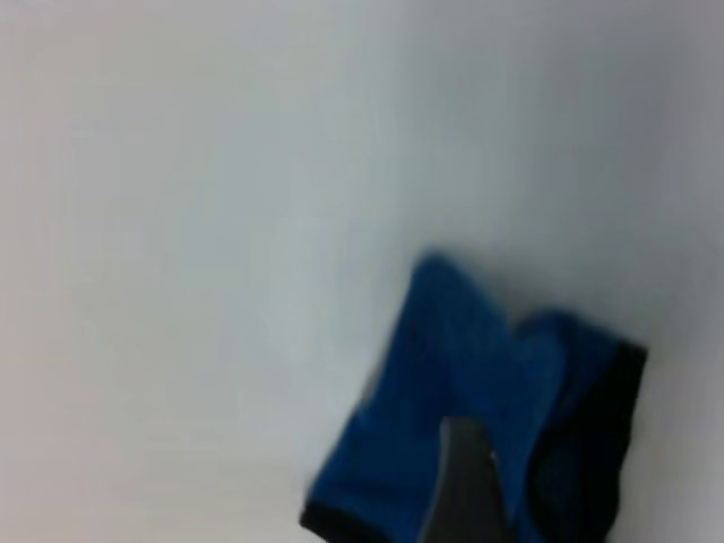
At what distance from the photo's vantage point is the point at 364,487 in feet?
0.746

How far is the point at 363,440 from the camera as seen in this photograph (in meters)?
0.225

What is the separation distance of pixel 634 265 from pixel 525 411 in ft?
0.188

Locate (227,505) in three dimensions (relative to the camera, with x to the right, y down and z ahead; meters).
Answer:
(-0.045, 0.081, 0.246)

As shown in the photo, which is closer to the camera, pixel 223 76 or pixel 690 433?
pixel 223 76

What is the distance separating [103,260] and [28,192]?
31 mm

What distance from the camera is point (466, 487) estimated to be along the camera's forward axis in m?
0.099

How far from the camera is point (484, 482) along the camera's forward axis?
10.0cm

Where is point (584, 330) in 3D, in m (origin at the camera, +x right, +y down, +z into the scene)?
(0.074, 0.017, 0.223)

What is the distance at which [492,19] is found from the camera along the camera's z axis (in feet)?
0.658

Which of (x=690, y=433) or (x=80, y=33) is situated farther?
(x=690, y=433)

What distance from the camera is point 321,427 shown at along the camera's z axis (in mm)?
236

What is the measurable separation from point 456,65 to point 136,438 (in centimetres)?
16.4

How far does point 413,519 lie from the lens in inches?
8.93

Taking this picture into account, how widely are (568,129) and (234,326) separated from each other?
0.123 m

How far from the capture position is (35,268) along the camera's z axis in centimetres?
22.9

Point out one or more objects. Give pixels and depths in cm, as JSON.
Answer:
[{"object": "rag", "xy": [453, 362], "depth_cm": 21.6}]
